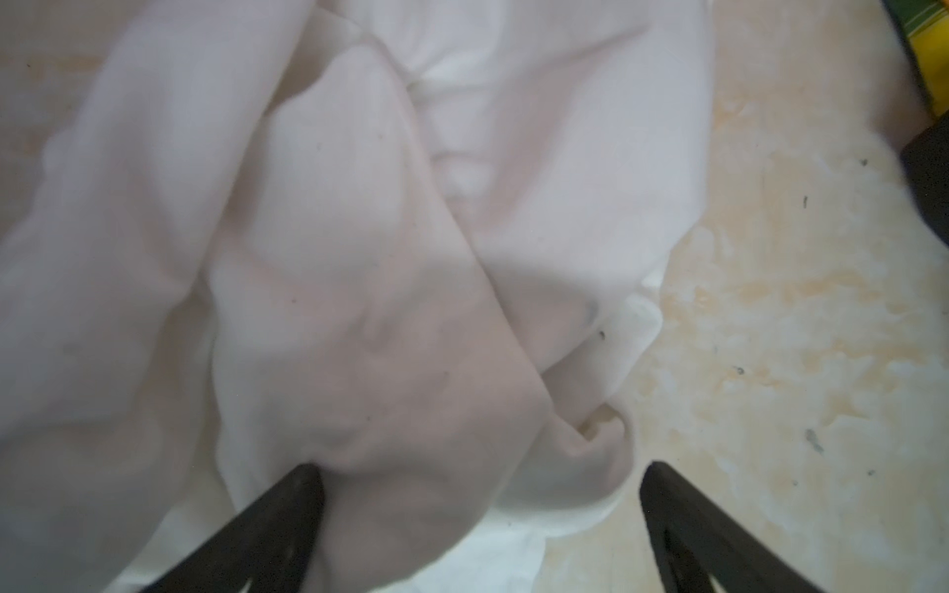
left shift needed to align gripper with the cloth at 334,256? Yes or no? Yes.
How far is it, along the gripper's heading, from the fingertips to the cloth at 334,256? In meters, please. Approx. 0.024 m.
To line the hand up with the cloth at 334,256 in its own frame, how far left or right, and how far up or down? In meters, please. 0.038 m to the left and 0.056 m up.
